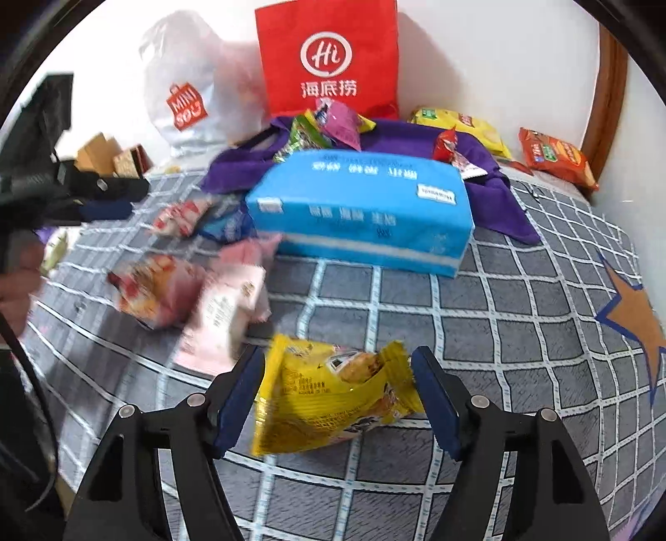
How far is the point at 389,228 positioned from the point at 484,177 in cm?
15.7

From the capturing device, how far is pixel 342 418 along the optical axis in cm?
9.6

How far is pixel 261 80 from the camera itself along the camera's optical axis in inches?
14.69

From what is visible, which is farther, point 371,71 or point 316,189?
point 371,71

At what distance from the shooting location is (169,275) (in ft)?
0.460

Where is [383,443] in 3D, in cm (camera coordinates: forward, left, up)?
(10.9, -2.3, -8.0)

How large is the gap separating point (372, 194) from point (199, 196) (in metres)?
0.242

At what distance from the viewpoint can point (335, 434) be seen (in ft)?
0.327

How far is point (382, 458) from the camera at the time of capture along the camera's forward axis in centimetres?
10.5

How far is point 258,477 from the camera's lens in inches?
3.95

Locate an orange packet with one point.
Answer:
[554, 156]

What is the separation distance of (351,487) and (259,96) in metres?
0.557

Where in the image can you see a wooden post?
[607,92]

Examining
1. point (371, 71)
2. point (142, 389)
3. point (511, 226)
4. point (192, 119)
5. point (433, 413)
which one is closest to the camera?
point (433, 413)

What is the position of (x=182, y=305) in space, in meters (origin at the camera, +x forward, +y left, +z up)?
(0.147, 0.103, -0.014)

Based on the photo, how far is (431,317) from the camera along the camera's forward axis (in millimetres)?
160

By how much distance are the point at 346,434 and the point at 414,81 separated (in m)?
0.545

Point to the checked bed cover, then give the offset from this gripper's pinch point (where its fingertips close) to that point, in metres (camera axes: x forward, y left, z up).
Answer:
[498, 333], offset (0.018, -0.108, 0.003)

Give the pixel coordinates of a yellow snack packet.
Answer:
[329,392]

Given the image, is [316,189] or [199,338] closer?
[199,338]

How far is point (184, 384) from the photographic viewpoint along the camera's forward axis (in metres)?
0.129
